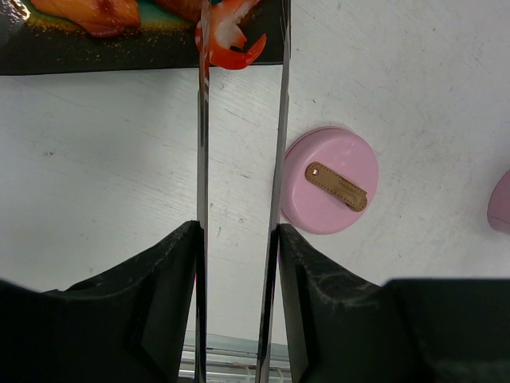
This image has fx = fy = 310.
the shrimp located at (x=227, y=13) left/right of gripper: left
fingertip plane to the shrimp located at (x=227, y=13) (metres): 0.150
